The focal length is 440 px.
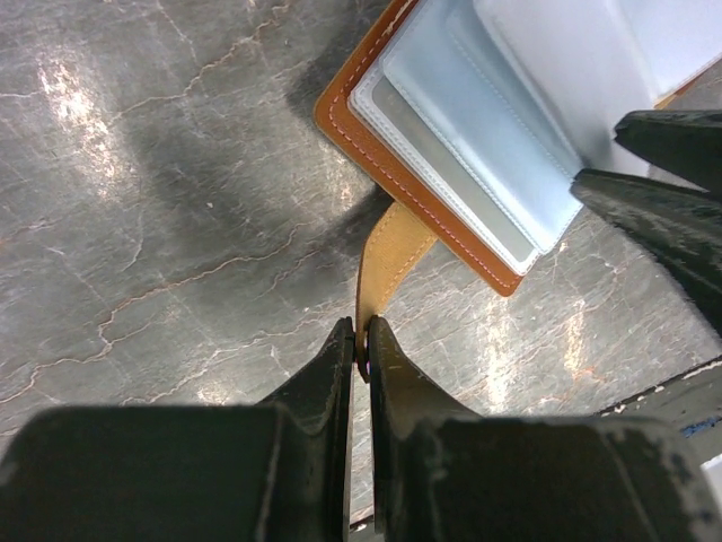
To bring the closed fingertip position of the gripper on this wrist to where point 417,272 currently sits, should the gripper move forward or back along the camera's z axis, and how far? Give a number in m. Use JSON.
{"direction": "forward", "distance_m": 0.020}

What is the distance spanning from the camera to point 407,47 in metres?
0.11

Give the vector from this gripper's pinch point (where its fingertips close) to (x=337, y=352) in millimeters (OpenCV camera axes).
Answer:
(-5, 0, -39)

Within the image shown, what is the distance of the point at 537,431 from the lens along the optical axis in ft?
0.11

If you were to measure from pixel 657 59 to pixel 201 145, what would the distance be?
5.80 inches

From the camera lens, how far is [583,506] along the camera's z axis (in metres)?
0.03

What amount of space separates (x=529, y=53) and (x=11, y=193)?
14.1cm

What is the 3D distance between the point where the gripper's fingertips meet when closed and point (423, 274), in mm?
37

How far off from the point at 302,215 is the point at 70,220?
65mm

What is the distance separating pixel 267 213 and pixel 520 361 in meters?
0.14

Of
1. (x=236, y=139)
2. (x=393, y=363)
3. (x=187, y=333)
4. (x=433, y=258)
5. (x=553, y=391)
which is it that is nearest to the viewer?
(x=393, y=363)

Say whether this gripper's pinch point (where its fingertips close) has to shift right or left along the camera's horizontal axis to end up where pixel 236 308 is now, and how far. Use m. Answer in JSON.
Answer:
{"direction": "left", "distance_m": 0.042}

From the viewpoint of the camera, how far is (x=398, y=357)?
0.11 meters

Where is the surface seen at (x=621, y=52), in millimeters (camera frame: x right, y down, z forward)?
(77, -66, 132)

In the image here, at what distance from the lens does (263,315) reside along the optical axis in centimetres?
15.3

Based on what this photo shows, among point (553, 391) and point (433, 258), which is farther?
point (553, 391)

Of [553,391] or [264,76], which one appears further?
[553,391]

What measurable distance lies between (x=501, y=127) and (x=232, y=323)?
0.351 feet

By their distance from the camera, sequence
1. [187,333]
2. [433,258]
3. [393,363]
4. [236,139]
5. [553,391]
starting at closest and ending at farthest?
[393,363] → [236,139] → [187,333] → [433,258] → [553,391]

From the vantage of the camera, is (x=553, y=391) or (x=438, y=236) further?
(x=553, y=391)

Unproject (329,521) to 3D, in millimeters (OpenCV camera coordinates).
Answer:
(-5, 35, 62)

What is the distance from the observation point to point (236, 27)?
0.11 metres

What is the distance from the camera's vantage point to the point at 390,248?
143 mm

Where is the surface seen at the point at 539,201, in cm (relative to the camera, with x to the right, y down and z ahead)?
(5.7, -2.3, 14.5)

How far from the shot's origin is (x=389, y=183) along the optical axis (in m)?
0.13

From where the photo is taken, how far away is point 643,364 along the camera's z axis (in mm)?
257

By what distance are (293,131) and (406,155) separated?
0.03 metres
